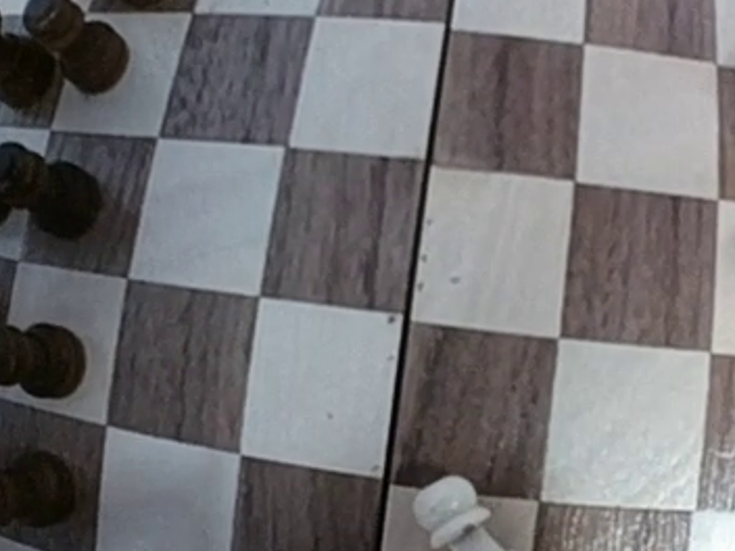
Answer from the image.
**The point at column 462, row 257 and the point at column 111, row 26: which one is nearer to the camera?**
point at column 462, row 257

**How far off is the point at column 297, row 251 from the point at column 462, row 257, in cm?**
3.2

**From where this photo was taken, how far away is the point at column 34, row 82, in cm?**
14.9

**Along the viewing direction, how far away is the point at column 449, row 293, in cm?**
13.1

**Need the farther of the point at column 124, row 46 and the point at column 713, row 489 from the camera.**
point at column 124, row 46

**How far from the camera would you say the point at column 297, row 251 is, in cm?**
13.7

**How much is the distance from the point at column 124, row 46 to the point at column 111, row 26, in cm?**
1.0

